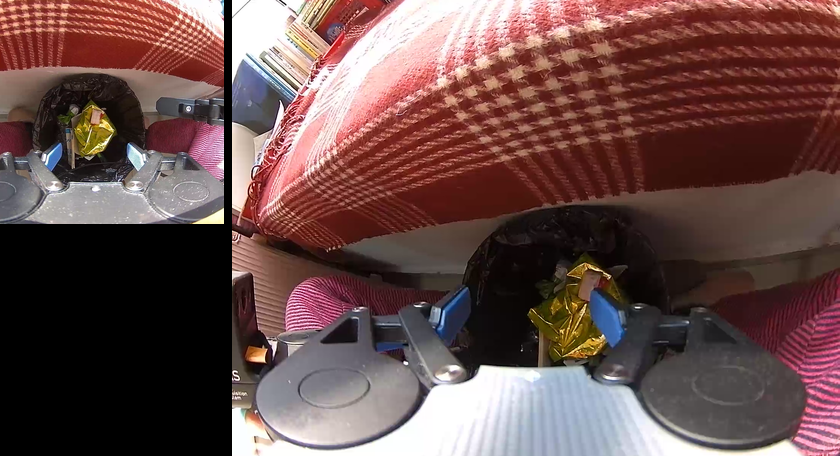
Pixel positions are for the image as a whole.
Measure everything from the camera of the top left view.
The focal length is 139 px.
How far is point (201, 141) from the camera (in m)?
0.25
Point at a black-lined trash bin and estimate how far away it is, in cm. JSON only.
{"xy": [126, 104], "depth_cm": 38.4}
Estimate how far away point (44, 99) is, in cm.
28.0
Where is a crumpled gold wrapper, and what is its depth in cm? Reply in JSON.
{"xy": [94, 135], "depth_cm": 39.4}
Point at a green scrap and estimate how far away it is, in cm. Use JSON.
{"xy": [65, 118], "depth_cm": 42.6}
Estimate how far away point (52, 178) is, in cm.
6.1
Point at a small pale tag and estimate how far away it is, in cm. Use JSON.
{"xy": [96, 117], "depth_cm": 40.0}
